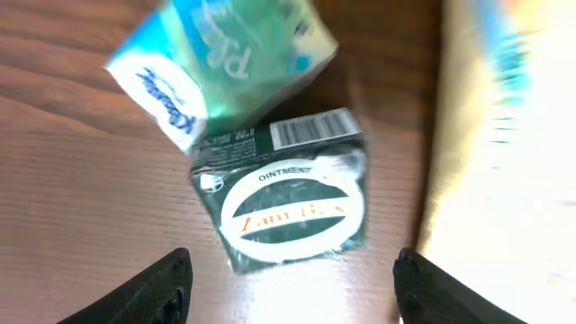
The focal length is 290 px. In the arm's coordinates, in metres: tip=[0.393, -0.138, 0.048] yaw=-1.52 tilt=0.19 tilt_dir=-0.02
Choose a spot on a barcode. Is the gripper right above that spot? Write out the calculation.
Barcode: at (310, 132)
Going straight down, the gripper lands at: (287, 220)
Offset right in the image ≈ 0.009 m
Offset up in the image ≈ 0.039 m
Image right, in the arm's axes = (cos(yaw), sin(yaw)) = (cos(-1.52), sin(-1.52)) = (0.051, -0.999)
Image up, in the arm's axes = (-sin(yaw), cos(yaw)) = (0.999, 0.051)
Move = offset right × image right + offset up × image up = 0.009 × (0.051, -0.999) + 0.039 × (0.999, 0.051) = (0.039, -0.007) m
New position = tip + move = (0.393, -0.138) + (0.039, -0.007) = (0.432, -0.145) m
Length of the move = √(0.039² + (-0.007)²) = 0.040 m
Lined up (within 0.02 m)? 0.040 ≥ 0.02, so no
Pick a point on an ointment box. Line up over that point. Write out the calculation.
Ointment box: at (283, 202)
Going straight down, the gripper lands at: (287, 220)
Offset right in the image ≈ -0.002 m
Offset up in the image ≈ 0.008 m
Image right, in the arm's axes = (cos(yaw), sin(yaw)) = (cos(-1.52), sin(-1.52)) = (0.051, -0.999)
Image up, in the arm's axes = (-sin(yaw), cos(yaw)) = (0.999, 0.051)
Move = offset right × image right + offset up × image up = -0.002 × (0.051, -0.999) + 0.008 × (0.999, 0.051) = (0.008, 0.002) m
New position = tip + move = (0.393, -0.138) + (0.008, 0.002) = (0.401, -0.136) m
Length of the move = √(0.008² + 0.002²) = 0.008 m
Lined up already (within 0.02 m)? 0.008 < 0.02, so yes
